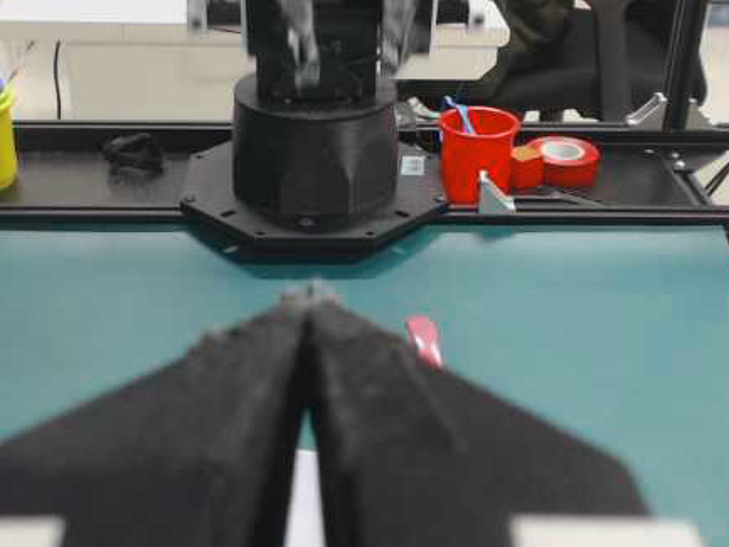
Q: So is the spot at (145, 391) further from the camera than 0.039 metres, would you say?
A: yes
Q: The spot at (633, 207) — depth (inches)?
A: approx. 33.6 inches
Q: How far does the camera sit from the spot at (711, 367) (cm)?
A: approx. 68.1 centimetres
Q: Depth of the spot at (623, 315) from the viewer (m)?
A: approx. 0.729 metres
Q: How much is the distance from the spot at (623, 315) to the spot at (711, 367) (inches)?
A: approx. 2.8 inches
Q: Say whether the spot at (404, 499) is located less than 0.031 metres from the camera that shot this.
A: no
